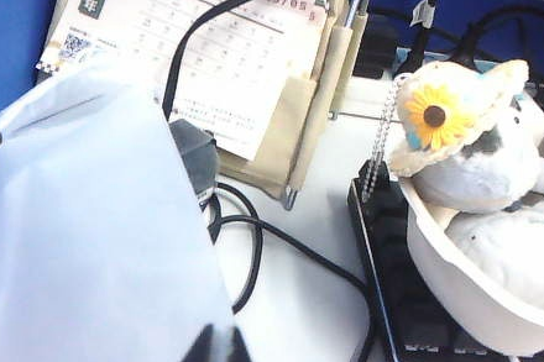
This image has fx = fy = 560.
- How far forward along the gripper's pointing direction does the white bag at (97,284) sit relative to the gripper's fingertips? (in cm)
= 9.0
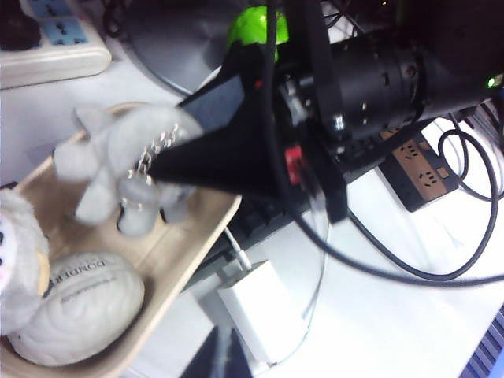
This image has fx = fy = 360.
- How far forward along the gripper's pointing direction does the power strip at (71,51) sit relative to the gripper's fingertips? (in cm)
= 29.2
